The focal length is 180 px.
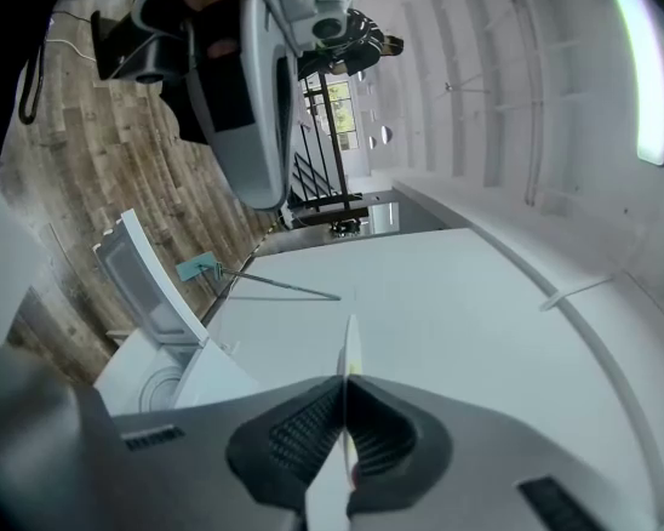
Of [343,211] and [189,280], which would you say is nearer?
[189,280]

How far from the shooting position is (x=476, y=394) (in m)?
0.391

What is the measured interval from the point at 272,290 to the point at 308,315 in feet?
1.322

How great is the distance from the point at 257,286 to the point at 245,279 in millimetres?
217

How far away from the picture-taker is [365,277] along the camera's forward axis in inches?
42.26

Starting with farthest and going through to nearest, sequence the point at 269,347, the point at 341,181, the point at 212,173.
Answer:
the point at 341,181 > the point at 212,173 > the point at 269,347

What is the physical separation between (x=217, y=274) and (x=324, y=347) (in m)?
0.839

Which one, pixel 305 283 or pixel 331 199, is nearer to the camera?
pixel 305 283

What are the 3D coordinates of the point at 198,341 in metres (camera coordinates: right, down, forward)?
(-0.343, 0.182, 0.387)

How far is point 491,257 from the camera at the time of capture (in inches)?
37.40

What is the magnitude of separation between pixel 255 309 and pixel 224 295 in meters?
0.445

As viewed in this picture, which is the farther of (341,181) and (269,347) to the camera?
(341,181)

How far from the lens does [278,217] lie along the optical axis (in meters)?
2.558

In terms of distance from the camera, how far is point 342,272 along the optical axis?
1.179 metres

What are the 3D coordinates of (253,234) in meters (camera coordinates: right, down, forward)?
(-0.844, -0.340, 1.917)

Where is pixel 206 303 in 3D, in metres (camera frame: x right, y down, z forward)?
(-0.931, 0.262, 1.204)

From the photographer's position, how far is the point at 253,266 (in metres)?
1.583

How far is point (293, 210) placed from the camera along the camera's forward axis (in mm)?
2803

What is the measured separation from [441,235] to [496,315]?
0.884 metres

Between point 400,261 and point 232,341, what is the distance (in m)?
1.097

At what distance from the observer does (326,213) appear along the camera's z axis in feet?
8.712

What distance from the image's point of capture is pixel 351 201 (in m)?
2.931

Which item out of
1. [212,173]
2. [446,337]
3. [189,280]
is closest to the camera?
[446,337]
